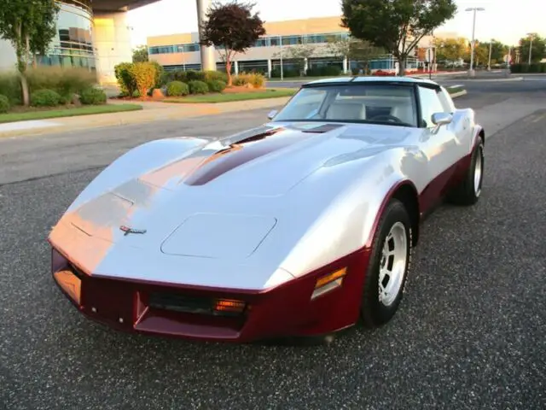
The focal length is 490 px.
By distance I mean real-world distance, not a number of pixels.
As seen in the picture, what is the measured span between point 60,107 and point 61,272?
1792 centimetres

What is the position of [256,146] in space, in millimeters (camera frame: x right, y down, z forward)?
(-109, -384, 3256)

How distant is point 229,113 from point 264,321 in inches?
645

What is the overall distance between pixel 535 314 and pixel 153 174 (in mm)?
2354

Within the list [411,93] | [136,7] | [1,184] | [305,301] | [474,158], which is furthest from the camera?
[136,7]

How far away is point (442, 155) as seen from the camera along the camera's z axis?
12.6 ft

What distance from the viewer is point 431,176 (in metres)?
3.52

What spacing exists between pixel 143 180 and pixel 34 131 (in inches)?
460

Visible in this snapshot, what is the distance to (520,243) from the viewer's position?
3.95 metres

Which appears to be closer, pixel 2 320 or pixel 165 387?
pixel 165 387

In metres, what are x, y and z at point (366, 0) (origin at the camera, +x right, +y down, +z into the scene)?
(4.62, -10.11, 24.48)

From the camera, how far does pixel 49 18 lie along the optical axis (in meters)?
17.6

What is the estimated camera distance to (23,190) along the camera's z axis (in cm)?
623

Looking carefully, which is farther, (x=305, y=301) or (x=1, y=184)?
(x=1, y=184)

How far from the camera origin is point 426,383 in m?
2.24

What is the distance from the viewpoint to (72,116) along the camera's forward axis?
1600 centimetres

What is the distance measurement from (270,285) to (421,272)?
6.00 ft

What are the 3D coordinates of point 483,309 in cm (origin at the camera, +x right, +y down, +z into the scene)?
(123, 61, 291)

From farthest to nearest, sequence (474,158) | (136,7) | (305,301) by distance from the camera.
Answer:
(136,7), (474,158), (305,301)

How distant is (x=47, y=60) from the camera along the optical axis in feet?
74.8

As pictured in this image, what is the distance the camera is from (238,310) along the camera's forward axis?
2043 mm

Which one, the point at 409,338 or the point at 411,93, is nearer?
the point at 409,338

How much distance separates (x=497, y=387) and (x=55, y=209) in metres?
4.55
